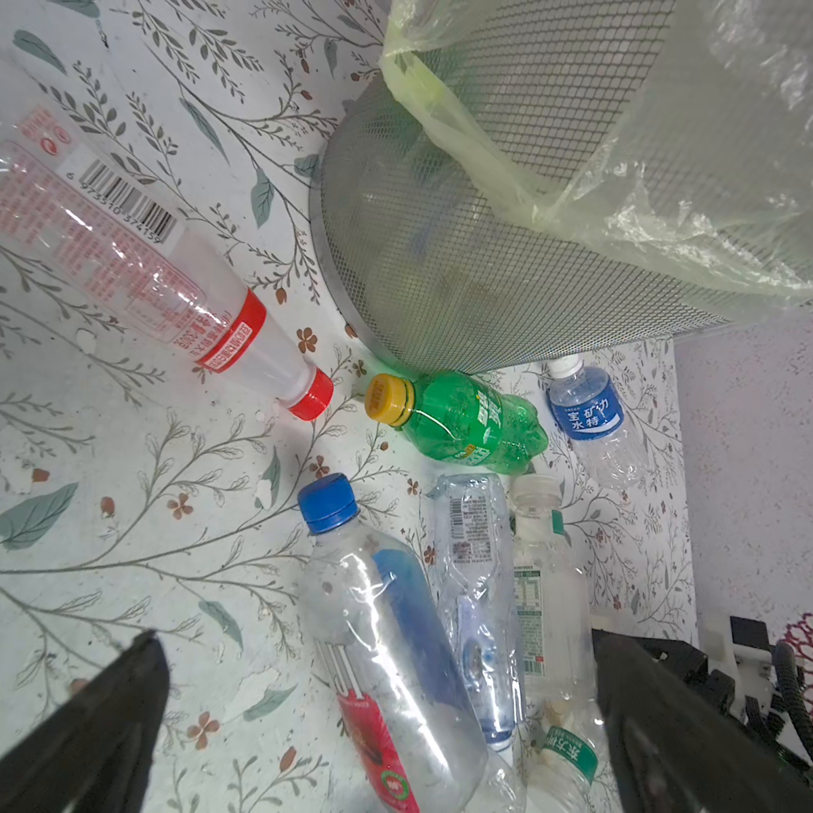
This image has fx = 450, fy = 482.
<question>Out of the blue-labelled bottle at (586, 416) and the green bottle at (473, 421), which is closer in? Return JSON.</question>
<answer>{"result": "green bottle"}</answer>
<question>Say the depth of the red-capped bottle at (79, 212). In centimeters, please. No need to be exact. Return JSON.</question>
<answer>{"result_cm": 17}</answer>
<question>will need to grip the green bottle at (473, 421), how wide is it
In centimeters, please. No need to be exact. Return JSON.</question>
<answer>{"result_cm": 6}</answer>
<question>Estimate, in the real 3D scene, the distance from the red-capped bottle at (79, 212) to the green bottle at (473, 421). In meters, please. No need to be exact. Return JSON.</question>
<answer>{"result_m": 0.24}</answer>
